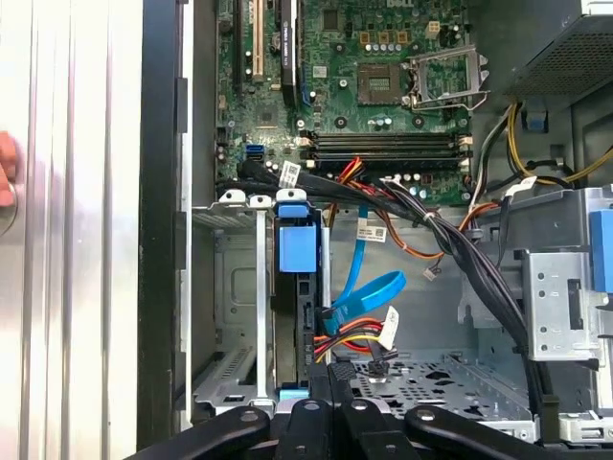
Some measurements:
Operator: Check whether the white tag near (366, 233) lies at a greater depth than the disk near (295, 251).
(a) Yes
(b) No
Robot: a
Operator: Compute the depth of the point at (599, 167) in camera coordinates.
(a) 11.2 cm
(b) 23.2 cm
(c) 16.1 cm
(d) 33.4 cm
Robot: d
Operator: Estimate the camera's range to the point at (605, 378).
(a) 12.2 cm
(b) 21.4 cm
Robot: b
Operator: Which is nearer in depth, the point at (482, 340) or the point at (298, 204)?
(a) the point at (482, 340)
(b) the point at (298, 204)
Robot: b
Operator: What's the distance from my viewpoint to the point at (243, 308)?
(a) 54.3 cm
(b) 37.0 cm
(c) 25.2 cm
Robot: b
